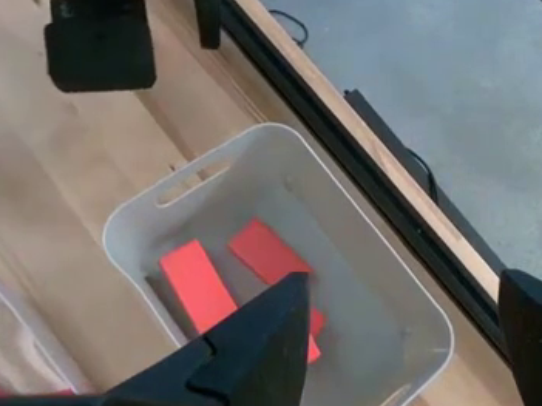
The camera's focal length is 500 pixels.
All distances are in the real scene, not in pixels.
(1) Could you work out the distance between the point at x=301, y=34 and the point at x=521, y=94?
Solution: Straight line: 0.71 metres.
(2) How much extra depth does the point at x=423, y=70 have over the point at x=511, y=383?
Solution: Looks like 1.13 metres.
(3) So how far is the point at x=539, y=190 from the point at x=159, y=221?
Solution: Somewhere around 1.30 metres.
